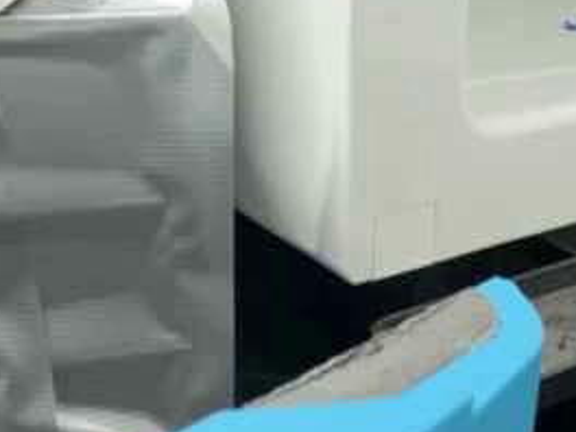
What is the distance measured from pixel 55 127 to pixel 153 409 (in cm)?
6.9

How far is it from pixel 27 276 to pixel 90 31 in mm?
54

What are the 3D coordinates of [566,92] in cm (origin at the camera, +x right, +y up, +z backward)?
(7.7, 3.4, -25.6)

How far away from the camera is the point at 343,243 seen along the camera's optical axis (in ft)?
0.729

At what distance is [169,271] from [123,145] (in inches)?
1.19

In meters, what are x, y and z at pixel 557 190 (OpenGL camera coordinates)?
(0.072, 0.007, -0.248)

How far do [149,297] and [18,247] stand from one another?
0.094 feet

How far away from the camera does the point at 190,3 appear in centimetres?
19.0

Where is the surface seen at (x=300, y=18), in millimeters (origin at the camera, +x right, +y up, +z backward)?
(3, 46, -217)

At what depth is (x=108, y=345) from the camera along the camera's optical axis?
0.702 ft

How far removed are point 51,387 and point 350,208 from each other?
7.6 cm

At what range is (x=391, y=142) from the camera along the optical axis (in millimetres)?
217

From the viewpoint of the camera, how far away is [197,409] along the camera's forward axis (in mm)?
222

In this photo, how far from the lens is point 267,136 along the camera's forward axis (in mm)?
238

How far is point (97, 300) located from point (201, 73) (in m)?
0.055

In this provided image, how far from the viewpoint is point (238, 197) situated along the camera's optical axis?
0.839 feet

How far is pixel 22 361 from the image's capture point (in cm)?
21.2

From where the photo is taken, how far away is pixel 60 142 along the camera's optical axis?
19.5 centimetres
